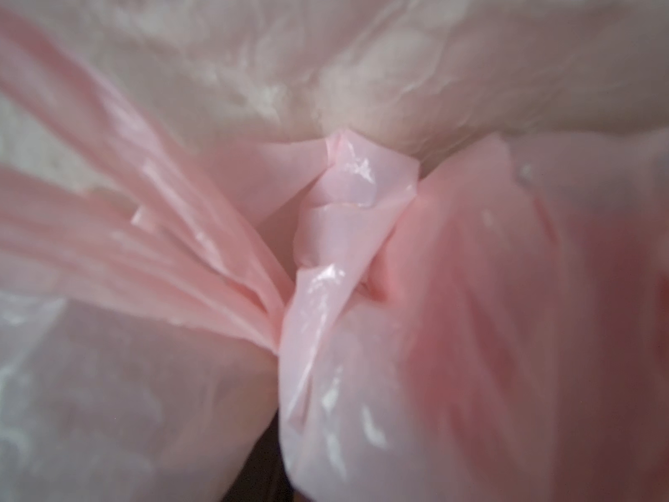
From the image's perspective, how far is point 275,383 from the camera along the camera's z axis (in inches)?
3.61

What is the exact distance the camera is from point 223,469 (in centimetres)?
7.8

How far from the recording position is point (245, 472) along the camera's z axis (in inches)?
2.43

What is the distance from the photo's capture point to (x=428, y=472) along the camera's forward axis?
7.9 centimetres

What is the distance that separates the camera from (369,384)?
83mm

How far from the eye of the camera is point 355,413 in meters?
0.077
